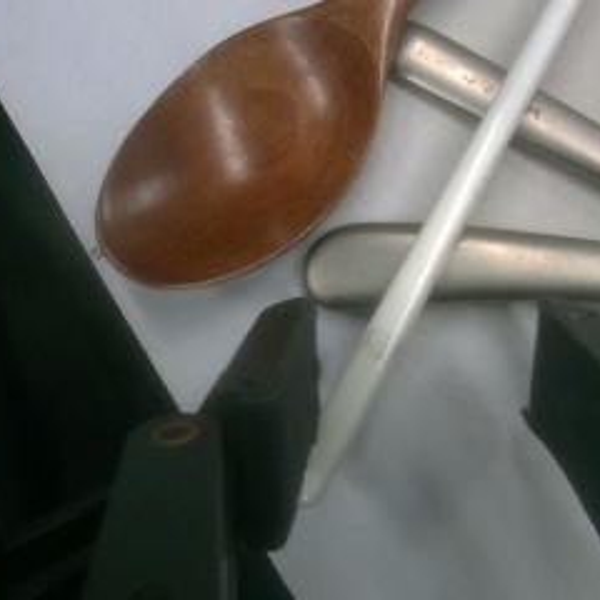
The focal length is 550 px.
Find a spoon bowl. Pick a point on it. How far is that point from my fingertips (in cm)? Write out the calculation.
Where the fingertips would meet: pixel (420, 332), depth ≈ 11.2 cm
Spoon bowl: pixel (236, 151), depth ≈ 9.9 cm
Ahead = object depth - fingertip depth = 9.9 - 11.2 = -1.3 cm
Right of the fingertips ≈ -3.5 cm
Down from the fingertips ≈ -3.4 cm
Straight-line distance = √(ahead² + right² + down²) = √((-1.3)² + (-3.5)² + (-3.4)²) = 5.0 cm
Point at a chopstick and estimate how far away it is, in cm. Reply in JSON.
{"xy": [461, 188], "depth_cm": 10.7}
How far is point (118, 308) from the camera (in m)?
0.12
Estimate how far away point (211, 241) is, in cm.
9.9
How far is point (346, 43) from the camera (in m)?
0.11
